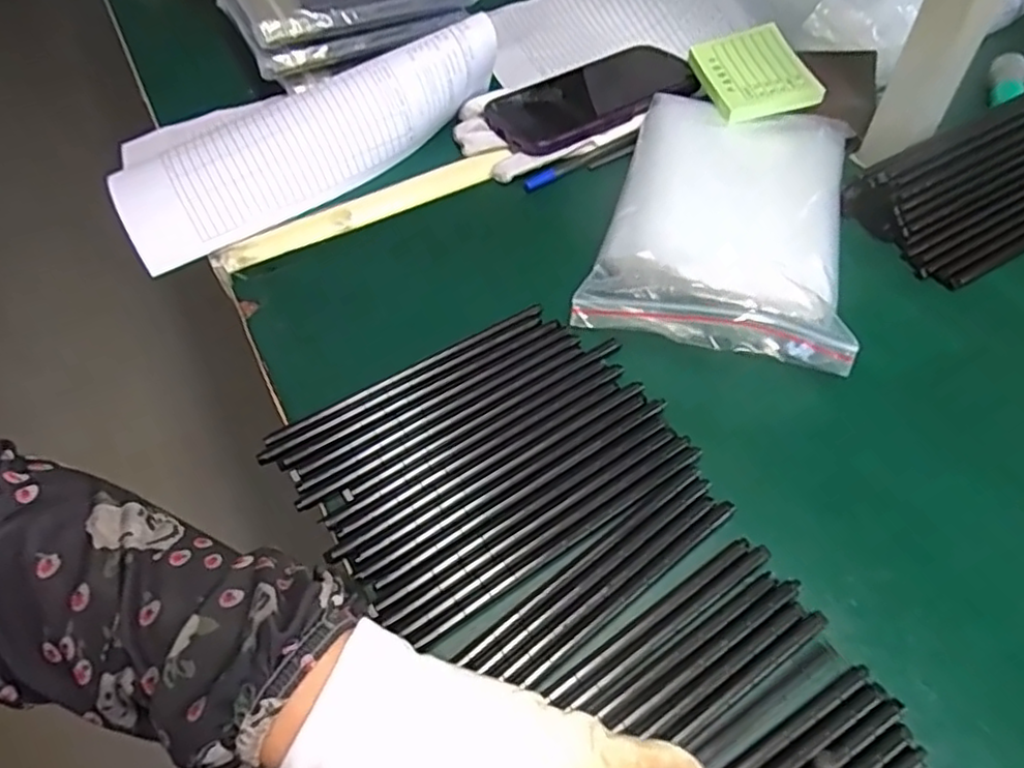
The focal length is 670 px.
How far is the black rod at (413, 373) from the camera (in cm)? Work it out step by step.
Opposite edges: (265, 447), (540, 313)
Real size ≈ 17.3 cm
Apparent size = √((540 − 265)² + (447 − 313)²) = 306 px
Distance from the camera = focal length × real size / apparent size = 670 × 17.3 / 306 = 37.9 cm
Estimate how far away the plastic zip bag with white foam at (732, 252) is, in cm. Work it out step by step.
Opposite edges: (571, 325), (847, 326)
Real size ≈ 17.3 cm
Apparent size = √((847 − 571)² + (326 − 325)²) = 276 px
Distance from the camera = focal length × real size / apparent size = 670 × 17.3 / 276 = 42.0 cm
